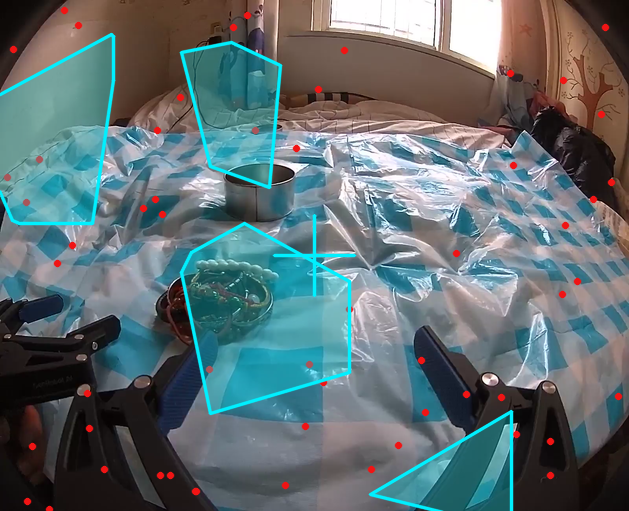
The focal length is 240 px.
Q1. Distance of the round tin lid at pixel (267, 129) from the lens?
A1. 28.1 in

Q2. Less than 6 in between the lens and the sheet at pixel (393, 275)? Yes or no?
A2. no

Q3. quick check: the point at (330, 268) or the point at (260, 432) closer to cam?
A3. the point at (260, 432)

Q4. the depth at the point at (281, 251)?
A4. 9.8 in

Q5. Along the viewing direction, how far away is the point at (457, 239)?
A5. 10.6 in

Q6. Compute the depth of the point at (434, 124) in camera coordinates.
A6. 27.5 in

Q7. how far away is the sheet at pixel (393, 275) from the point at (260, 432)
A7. 7.1 in

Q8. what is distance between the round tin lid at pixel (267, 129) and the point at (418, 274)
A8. 28.6 in

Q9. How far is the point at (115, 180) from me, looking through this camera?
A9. 14.7 in

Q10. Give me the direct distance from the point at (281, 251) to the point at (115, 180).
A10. 18.2 in

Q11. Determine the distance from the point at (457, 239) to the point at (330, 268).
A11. 6.8 in

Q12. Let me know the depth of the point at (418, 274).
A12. 8.8 in

